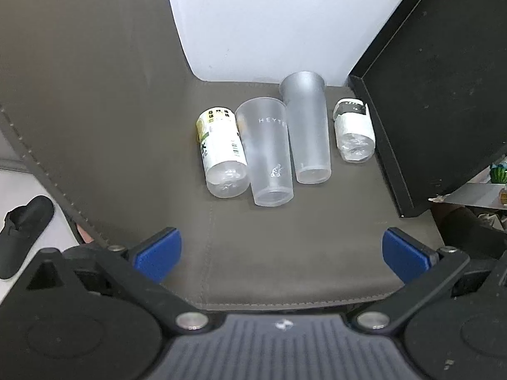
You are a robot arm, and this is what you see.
* **point-to-point distance the black tray near (474, 78)–the taller cup near (307, 132) (cm):** 29
* **the taller cup near (307, 132) - width (cm):** 7
* **estimated 3D distance, the yellow-labelled bottle near (222, 149) to the white-labelled bottle near (353, 130) (cm):** 22
* **the yellow-labelled bottle near (222, 149)_width (cm):** 6
* **farther target (the taller cup near (307, 132), the yellow-labelled bottle near (222, 149)):** taller cup
* **breadth of the white-labelled bottle near (353, 130) (cm):** 7
* **Distance (the shorter cup near (268, 153), the grey chair seat near (286, 253)) (cm):** 14
